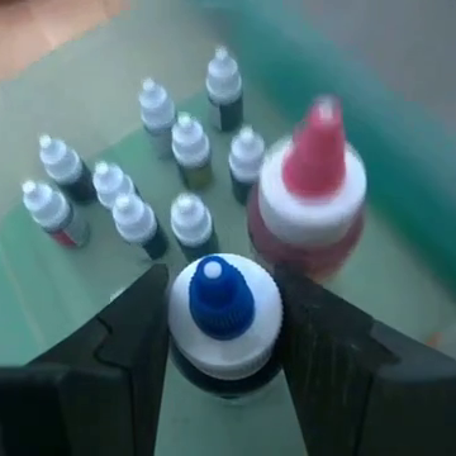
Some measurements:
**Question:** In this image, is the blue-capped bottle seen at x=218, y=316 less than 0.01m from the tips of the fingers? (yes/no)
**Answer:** no

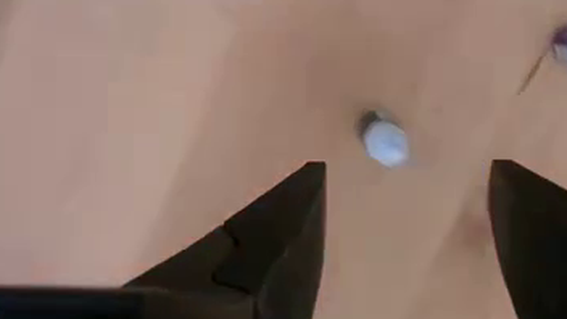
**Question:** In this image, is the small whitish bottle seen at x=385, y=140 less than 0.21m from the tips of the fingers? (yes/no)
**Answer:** yes

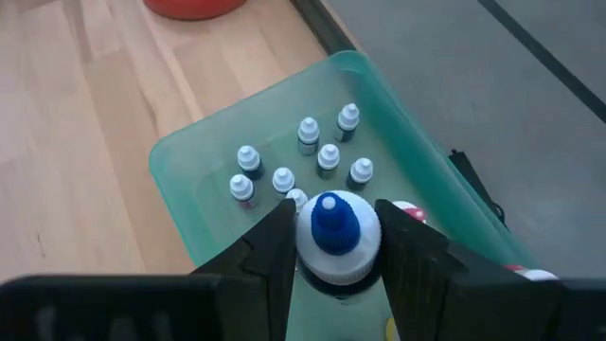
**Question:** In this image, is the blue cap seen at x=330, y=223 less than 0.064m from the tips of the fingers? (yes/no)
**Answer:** yes

